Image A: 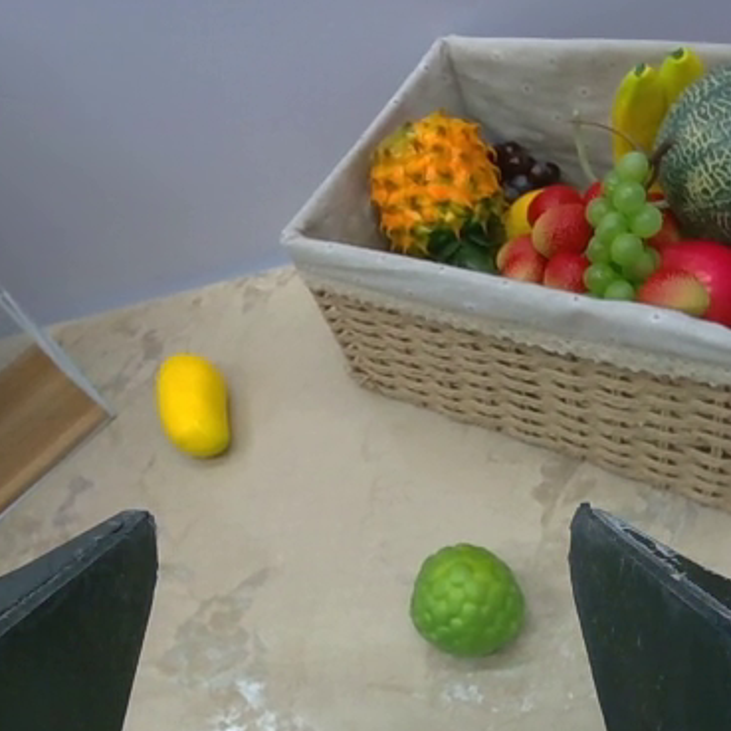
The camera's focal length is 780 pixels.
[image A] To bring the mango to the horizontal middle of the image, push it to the right.
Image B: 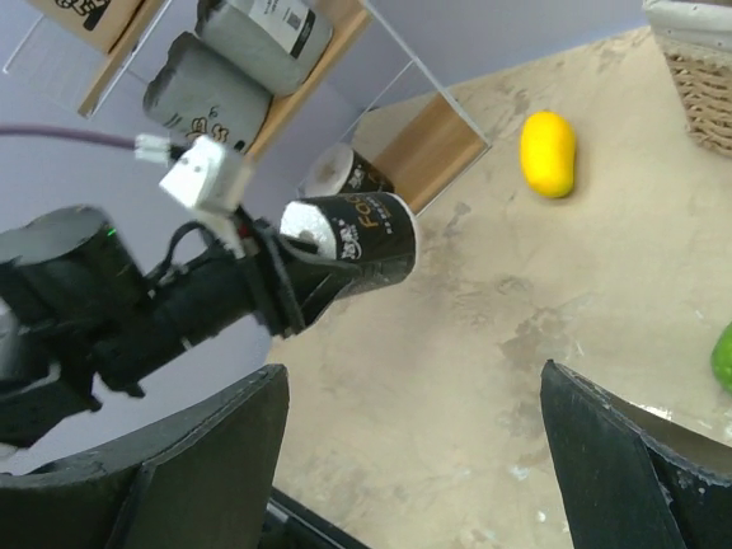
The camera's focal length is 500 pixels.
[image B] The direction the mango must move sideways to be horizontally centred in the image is left.
